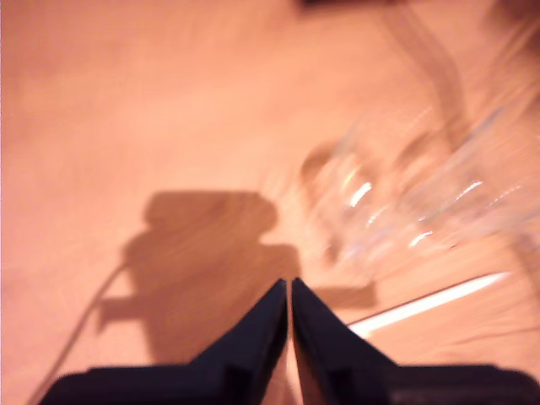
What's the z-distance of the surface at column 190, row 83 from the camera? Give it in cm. From the lens, the surface at column 190, row 83 is about 32.2 centimeters away.
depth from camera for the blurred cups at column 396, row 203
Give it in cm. The distance between the lens and the blurred cups at column 396, row 203 is 30.0 centimeters.
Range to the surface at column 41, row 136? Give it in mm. The surface at column 41, row 136 lies at roughly 295 millimeters from the camera.
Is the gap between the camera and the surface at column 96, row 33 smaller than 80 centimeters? Yes
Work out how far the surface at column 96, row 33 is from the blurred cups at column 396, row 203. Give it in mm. Measured in 3D, the distance from the surface at column 96, row 33 to the blurred cups at column 396, row 203 is 292 millimeters.
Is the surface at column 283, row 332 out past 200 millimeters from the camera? No
